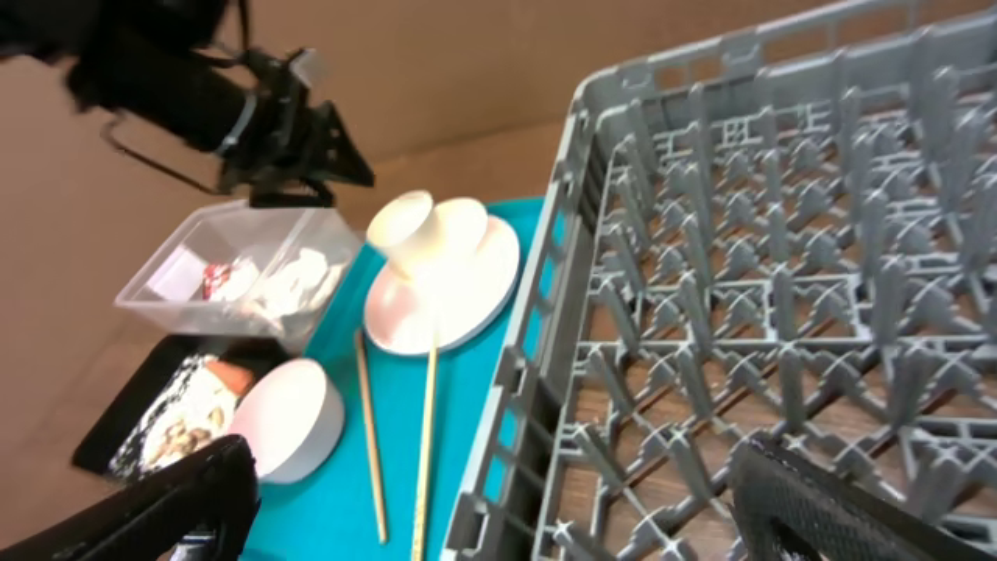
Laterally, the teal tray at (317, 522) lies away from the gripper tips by 0.152 meters left.
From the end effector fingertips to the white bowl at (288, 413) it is 0.423 meters.
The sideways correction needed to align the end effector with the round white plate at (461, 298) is 0.033 meters left.
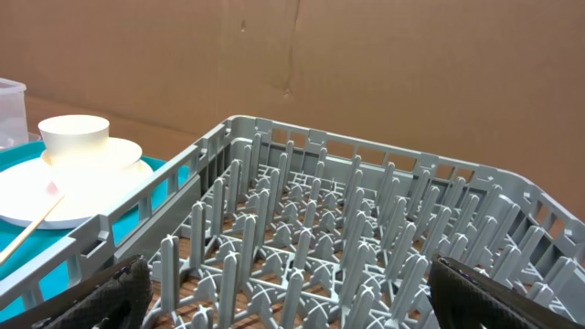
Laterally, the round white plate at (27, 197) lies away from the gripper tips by 0.311 meters left.
